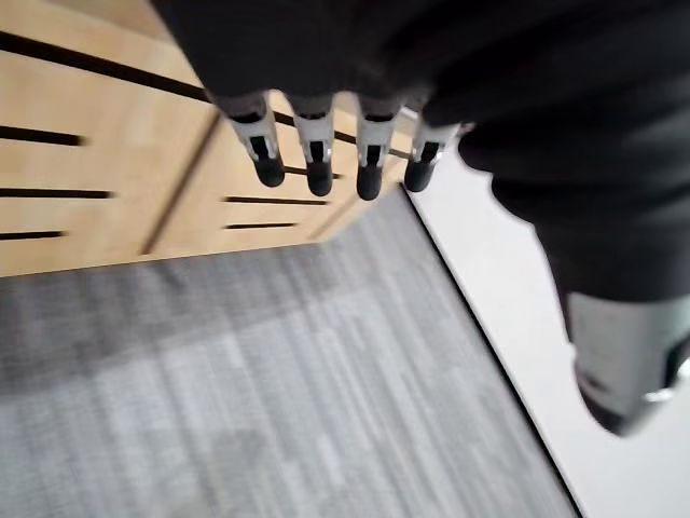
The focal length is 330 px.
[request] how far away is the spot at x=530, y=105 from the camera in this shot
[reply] 2.4 inches
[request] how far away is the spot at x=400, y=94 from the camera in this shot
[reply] 2.6 inches
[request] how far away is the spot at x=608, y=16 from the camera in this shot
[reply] 1.9 inches
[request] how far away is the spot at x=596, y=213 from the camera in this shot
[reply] 3.0 inches
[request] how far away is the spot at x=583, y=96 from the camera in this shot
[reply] 2.3 inches
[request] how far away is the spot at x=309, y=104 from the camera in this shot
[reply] 4.0 inches
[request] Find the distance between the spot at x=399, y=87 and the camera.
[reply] 2.6 inches
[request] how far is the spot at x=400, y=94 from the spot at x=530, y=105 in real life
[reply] 1.0 inches
